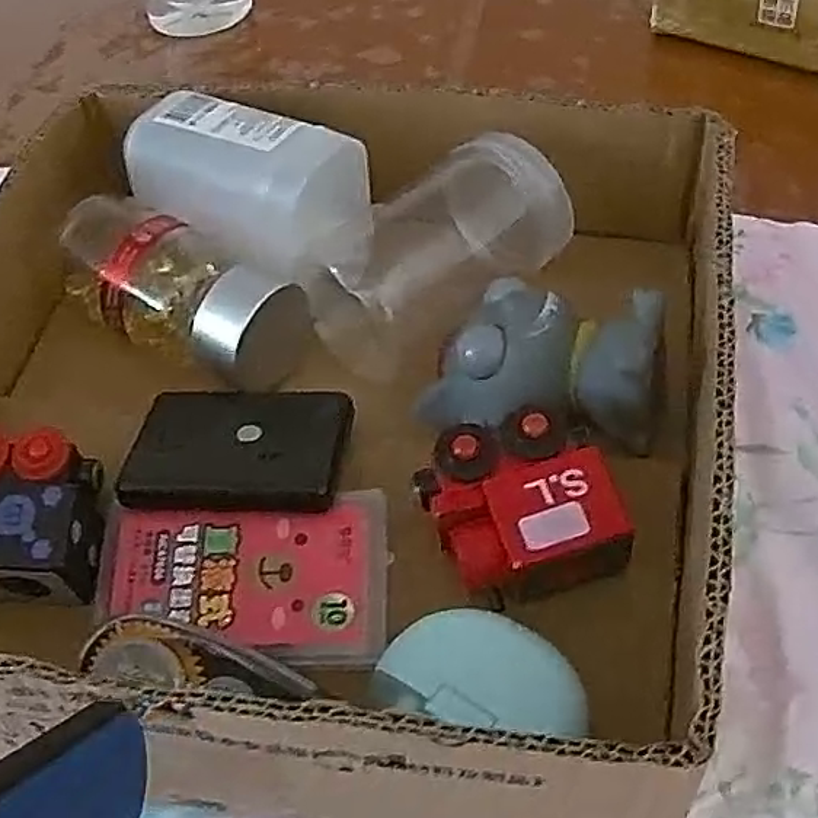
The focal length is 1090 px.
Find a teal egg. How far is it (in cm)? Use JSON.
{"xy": [485, 668], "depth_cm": 28.0}
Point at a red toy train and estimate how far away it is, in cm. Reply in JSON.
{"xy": [531, 515], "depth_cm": 29.7}
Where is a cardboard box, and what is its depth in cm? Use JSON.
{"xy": [303, 767], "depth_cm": 24.5}
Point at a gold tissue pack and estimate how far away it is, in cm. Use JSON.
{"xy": [783, 3], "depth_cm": 48.6}
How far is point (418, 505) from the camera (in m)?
0.336
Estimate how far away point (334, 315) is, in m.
0.347
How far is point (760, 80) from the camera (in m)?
0.509
